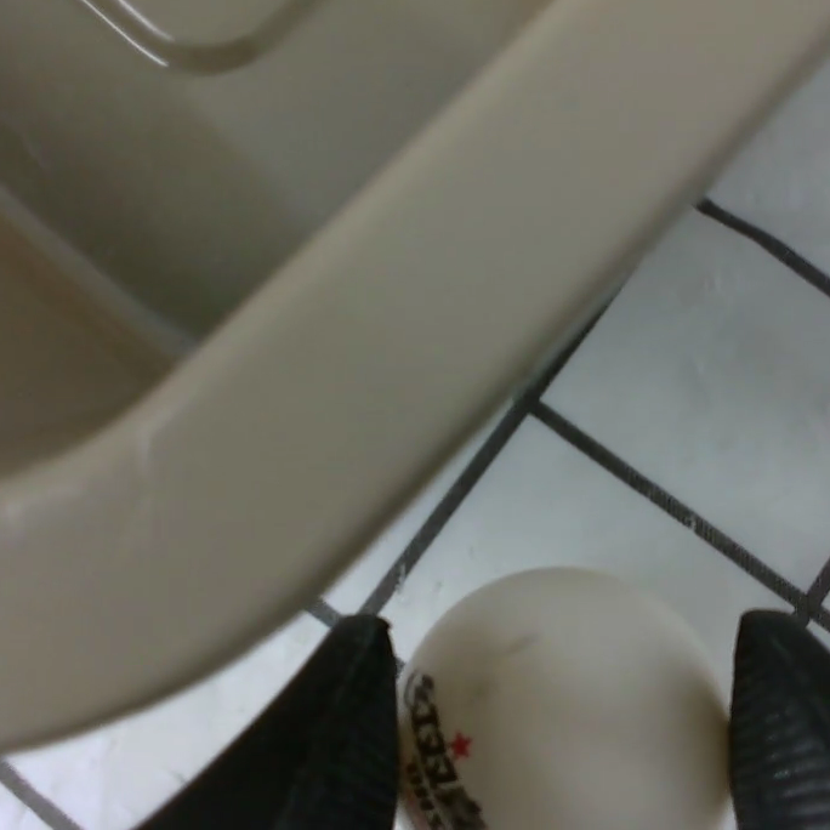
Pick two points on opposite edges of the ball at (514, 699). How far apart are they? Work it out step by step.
True span ~ 3.2 cm
Edge pixels: (401, 699), (723, 699)
Span in the image = 723 - 401 = 322 px
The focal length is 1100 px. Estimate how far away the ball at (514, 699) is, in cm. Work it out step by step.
Distance = focal length * true span / span in the image = 1100 * 3.2 / 322 = 10.9 cm
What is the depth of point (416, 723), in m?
0.106
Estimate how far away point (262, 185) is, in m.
0.155
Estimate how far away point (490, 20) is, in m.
0.164
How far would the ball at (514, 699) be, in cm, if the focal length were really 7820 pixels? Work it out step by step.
Distance = focal length * true span / span in the image = 7820 * 3.2 / 322 = 77.7 cm
